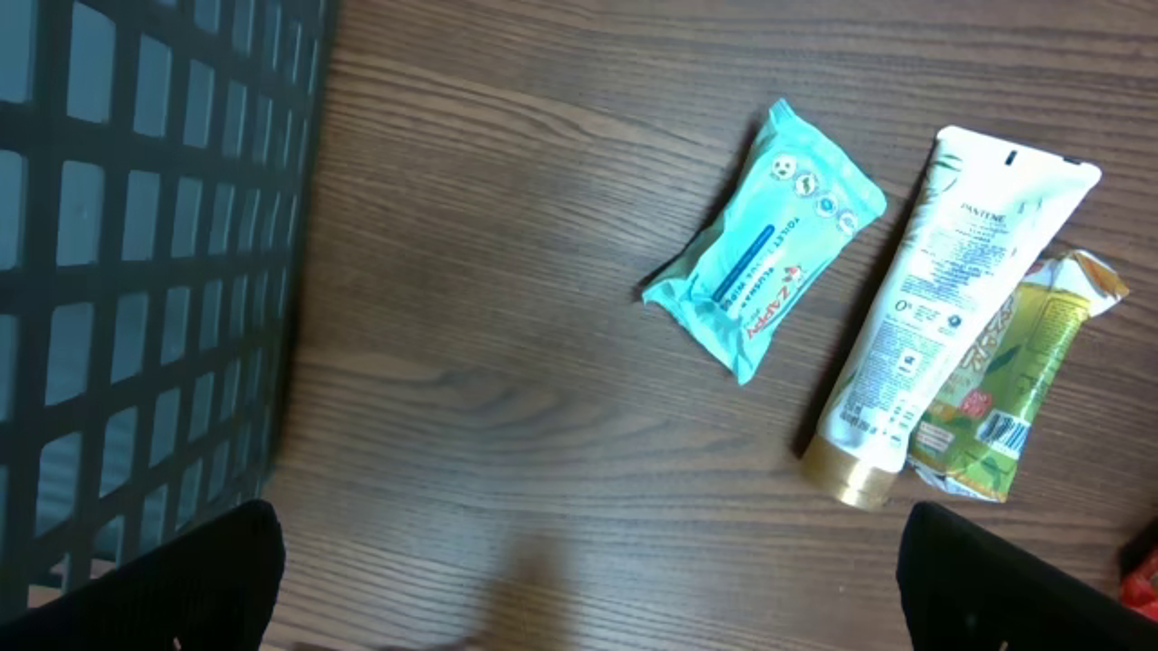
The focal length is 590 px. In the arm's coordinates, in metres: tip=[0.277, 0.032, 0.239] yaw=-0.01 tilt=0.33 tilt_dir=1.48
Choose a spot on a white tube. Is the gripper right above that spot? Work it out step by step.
White tube: at (1003, 190)
Going straight down, the gripper lands at: (569, 330)
Gap right in the picture ≈ 0.229 m
Gap up in the picture ≈ 0.080 m
Picture right, in the arm's axes = (cos(yaw), sin(yaw)) = (cos(-0.01), sin(-0.01)) = (1.000, -0.010)
Picture up, in the arm's axes = (-sin(yaw), cos(yaw)) = (0.010, 1.000)
Move = gap right · picture right + gap up · picture up = 0.229 · (1.000, -0.010) + 0.080 · (0.010, 1.000) = (0.230, 0.078) m
Target = tip + move = (0.277, 0.032) + (0.230, 0.078) = (0.507, 0.110) m
Distance to move = √(0.230² + 0.078²) = 0.243 m
Lined up (within 0.02 m)? 0.243 ≥ 0.02, so no
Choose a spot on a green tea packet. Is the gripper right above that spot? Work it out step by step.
Green tea packet: at (970, 433)
Going straight down, the gripper lands at: (569, 330)
Gap right in the picture ≈ 0.208 m
Gap up in the picture ≈ -0.046 m
Picture right, in the arm's axes = (cos(yaw), sin(yaw)) = (cos(-0.01), sin(-0.01)) = (1.000, -0.010)
Picture up, in the arm's axes = (-sin(yaw), cos(yaw)) = (0.010, 1.000)
Move = gap right · picture right + gap up · picture up = 0.208 · (1.000, -0.010) + (-0.046) · (0.010, 1.000) = (0.208, -0.048) m
Target = tip + move = (0.277, 0.032) + (0.208, -0.048) = (0.485, -0.016) m
Distance to move = √(0.208² + (-0.048)²) = 0.213 m
Lined up (within 0.02 m)? 0.213 ≥ 0.02, so no
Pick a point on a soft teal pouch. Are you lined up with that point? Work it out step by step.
Soft teal pouch: at (806, 201)
Going straight down, the gripper lands at: (569, 330)
Gap right in the picture ≈ 0.122 m
Gap up in the picture ≈ 0.073 m
Picture right, in the arm's axes = (cos(yaw), sin(yaw)) = (cos(-0.01), sin(-0.01)) = (1.000, -0.010)
Picture up, in the arm's axes = (-sin(yaw), cos(yaw)) = (0.010, 1.000)
Move = gap right · picture right + gap up · picture up = 0.122 · (1.000, -0.010) + 0.073 · (0.010, 1.000) = (0.123, 0.072) m
Target = tip + move = (0.277, 0.032) + (0.123, 0.072) = (0.400, 0.104) m
Distance to move = √(0.123² + 0.072²) = 0.143 m
Lined up (within 0.02 m)? 0.143 ≥ 0.02, so no
